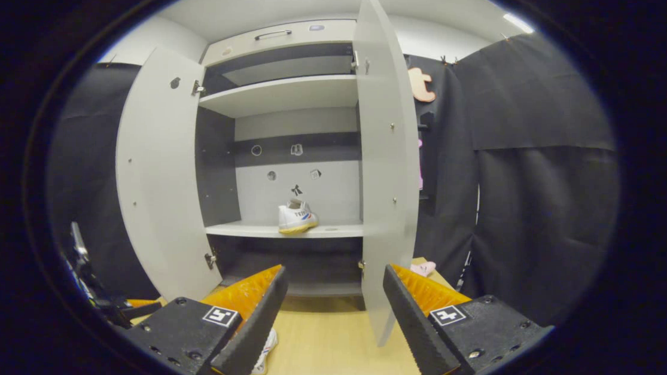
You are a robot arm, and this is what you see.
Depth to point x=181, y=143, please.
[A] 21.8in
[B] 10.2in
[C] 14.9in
[C] 14.9in
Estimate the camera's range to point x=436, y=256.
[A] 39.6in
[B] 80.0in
[A] 39.6in
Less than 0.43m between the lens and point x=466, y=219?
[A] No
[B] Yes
[A] No
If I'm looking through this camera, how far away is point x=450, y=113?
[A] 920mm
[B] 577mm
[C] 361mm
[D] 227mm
[A] 920mm
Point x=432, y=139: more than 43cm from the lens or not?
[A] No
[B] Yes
[B] Yes
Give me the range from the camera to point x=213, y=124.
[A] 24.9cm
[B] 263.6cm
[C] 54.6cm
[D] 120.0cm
[C] 54.6cm
